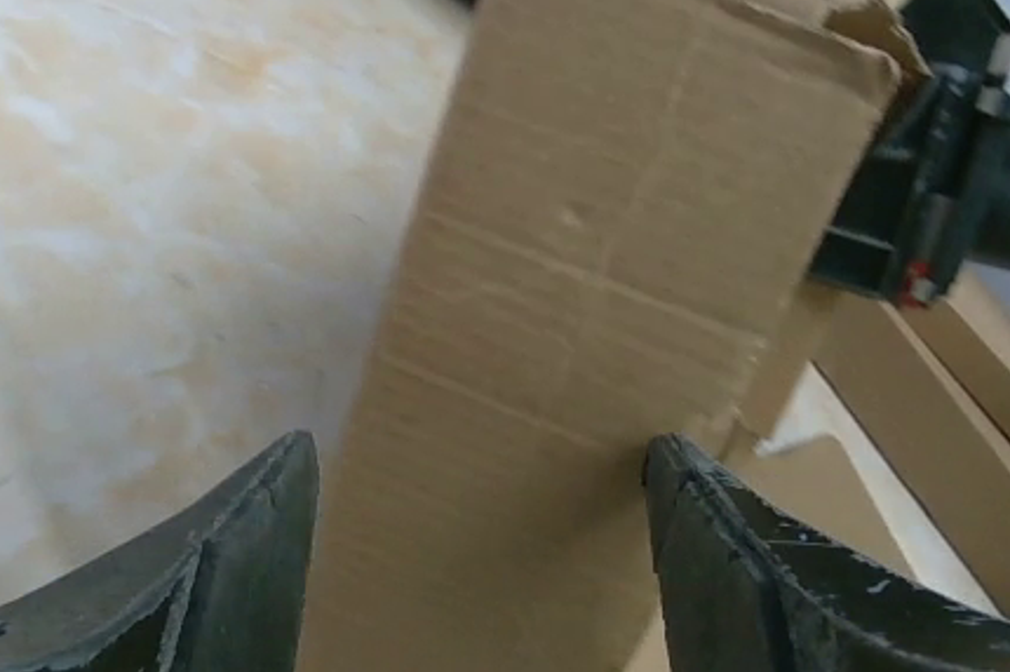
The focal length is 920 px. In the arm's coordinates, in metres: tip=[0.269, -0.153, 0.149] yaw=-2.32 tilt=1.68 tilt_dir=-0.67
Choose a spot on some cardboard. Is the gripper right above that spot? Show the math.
Cardboard: pixel (654, 137)
Going straight down, the gripper lands at: (418, 528)
Offset right in the picture ≈ -0.004 m
Offset up in the picture ≈ 0.028 m
Picture right, in the arm's axes = (cos(yaw), sin(yaw)) = (cos(-2.32), sin(-2.32)) = (-0.681, -0.732)
Picture up, in the arm's axes = (-sin(yaw), cos(yaw)) = (0.732, -0.681)
Move = offset right · picture right + offset up · picture up = -0.004 · (-0.681, -0.732) + 0.028 · (0.732, -0.681) = (0.023, -0.016) m
Goal = tip + move = (0.269, -0.153) + (0.023, -0.016) = (0.292, -0.169) m
Distance to move = √(0.023² + (-0.016)²) = 0.028 m
Lined up (within 0.02 m)? 0.028 ≥ 0.02, so no
